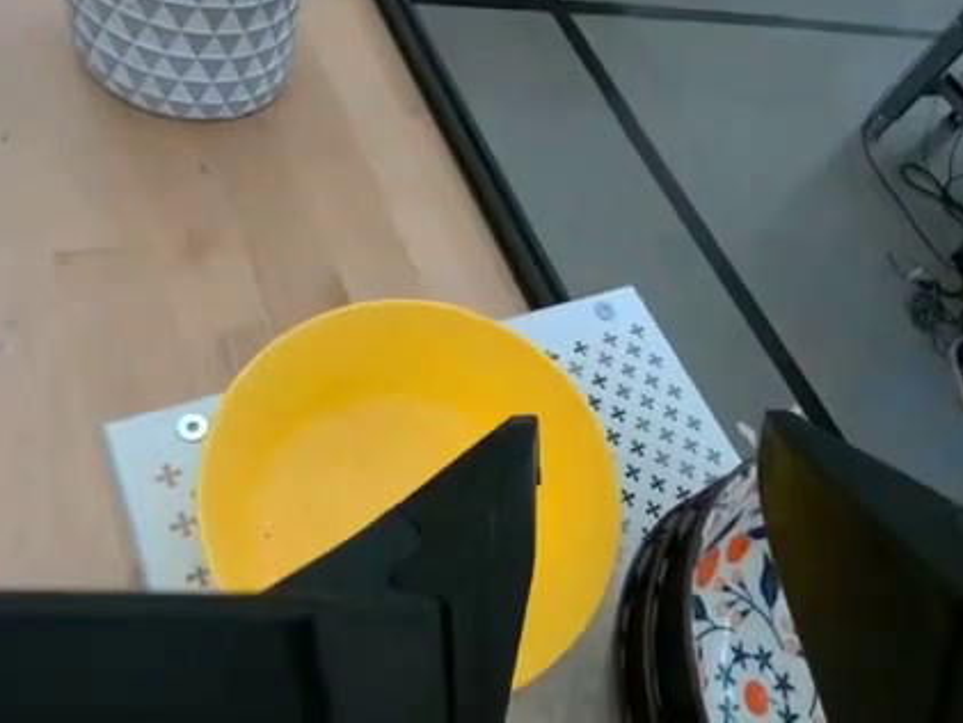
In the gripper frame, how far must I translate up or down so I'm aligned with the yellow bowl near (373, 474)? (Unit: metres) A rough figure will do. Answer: down 0.08 metres
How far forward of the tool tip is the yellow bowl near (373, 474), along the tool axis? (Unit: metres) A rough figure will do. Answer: 0.11 metres
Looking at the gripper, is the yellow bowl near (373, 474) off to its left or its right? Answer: left
